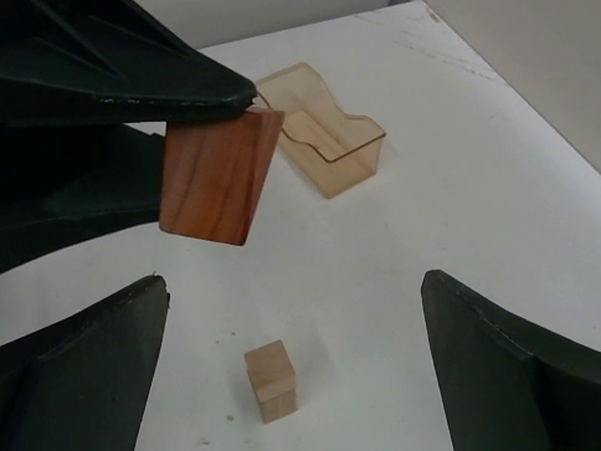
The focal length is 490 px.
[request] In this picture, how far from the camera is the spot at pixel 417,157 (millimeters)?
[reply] 597 millimeters
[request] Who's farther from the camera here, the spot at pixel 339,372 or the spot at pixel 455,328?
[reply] the spot at pixel 339,372
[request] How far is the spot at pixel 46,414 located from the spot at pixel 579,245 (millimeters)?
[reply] 550 millimeters
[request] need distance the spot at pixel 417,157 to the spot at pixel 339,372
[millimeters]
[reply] 288 millimeters
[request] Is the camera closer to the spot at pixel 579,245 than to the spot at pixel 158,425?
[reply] no
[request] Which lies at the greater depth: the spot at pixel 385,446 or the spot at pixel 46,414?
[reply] the spot at pixel 385,446
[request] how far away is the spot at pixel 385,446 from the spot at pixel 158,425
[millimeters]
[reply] 190 millimeters
